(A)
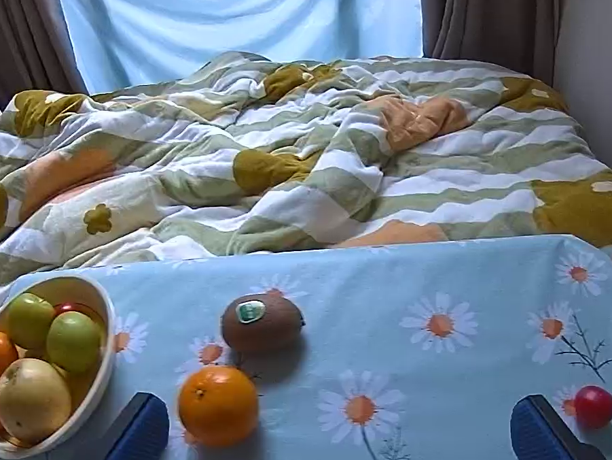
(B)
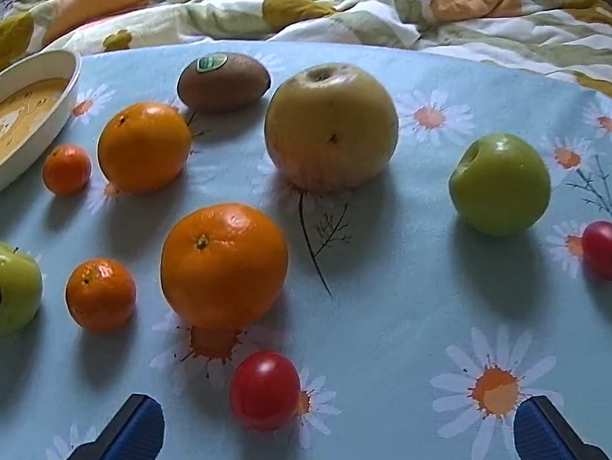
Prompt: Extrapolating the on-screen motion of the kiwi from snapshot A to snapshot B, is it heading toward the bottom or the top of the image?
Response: the top

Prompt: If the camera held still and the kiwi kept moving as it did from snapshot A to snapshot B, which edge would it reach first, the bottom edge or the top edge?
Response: the top edge

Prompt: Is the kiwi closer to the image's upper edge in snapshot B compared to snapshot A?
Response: yes

